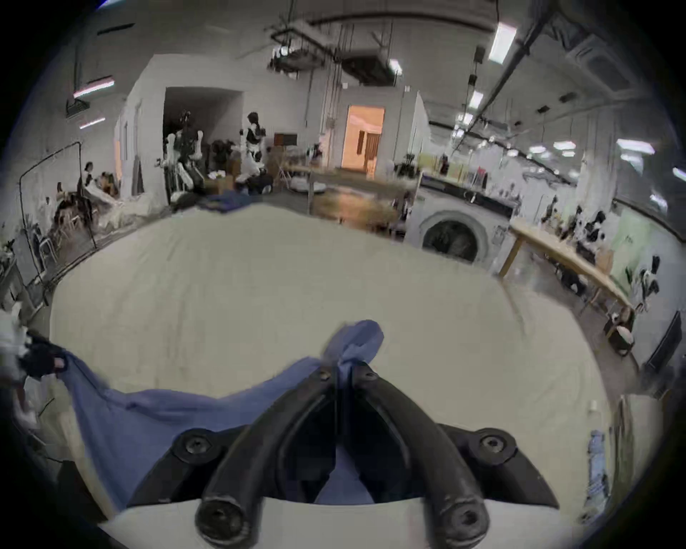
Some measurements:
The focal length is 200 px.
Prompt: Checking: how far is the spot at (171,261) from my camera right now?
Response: ~49 centimetres

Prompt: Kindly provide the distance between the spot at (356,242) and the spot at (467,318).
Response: ~48 centimetres

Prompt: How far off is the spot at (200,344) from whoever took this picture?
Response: ~31 centimetres

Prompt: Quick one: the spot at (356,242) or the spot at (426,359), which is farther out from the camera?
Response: The spot at (356,242)

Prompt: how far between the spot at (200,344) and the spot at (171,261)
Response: ~37 centimetres

